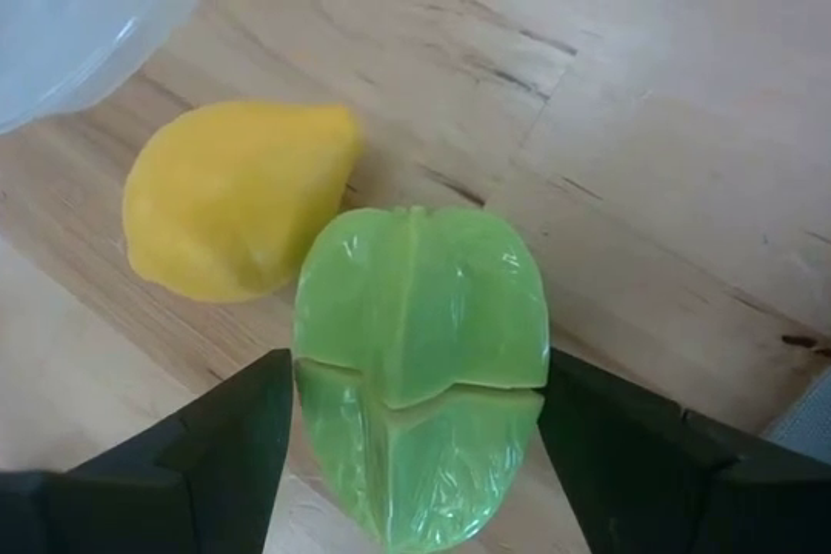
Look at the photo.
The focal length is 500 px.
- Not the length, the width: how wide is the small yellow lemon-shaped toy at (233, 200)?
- 4.7 cm.
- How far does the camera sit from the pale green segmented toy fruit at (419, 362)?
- 8.6 cm.
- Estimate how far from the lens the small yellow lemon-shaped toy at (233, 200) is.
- 9.9 cm.
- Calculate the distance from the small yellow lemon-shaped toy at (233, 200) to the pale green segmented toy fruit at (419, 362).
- 4.8 cm.
